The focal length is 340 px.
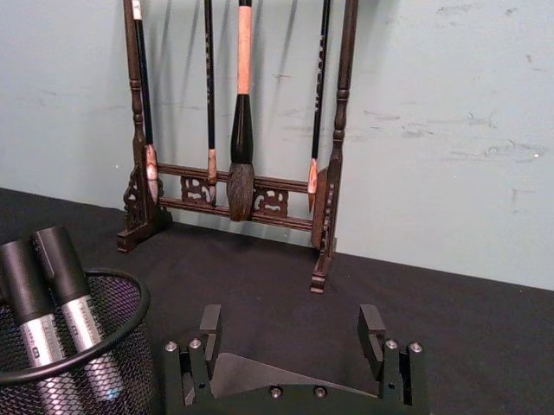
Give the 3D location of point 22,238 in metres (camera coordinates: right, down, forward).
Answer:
(-0.346, 0.042, 0.462)

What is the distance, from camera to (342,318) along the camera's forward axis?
326 millimetres

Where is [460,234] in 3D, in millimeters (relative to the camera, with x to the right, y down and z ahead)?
(213, 31, 391)

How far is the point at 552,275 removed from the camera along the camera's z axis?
371mm

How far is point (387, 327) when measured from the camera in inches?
12.43

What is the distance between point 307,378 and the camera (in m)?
0.258

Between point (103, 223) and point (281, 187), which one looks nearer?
point (281, 187)

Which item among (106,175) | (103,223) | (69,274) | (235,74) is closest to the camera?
(69,274)

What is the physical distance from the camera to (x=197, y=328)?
30.8 centimetres

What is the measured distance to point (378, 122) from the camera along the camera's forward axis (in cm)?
38.2

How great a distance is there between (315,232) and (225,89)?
0.215 metres

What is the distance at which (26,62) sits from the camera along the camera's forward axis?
0.535m

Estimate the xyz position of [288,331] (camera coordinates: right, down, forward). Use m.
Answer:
(0.012, 0.112, 0.308)

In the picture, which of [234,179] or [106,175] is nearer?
[234,179]

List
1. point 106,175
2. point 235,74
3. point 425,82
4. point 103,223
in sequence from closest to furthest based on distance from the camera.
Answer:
point 425,82 → point 235,74 → point 103,223 → point 106,175

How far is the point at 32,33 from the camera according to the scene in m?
0.513

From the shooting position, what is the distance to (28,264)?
0.608 feet

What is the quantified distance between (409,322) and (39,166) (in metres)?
0.640

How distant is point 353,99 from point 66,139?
0.468 m

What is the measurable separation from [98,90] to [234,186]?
296mm

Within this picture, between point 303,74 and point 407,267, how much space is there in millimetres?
263

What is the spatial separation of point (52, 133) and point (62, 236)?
464 mm

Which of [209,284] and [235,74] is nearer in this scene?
[209,284]
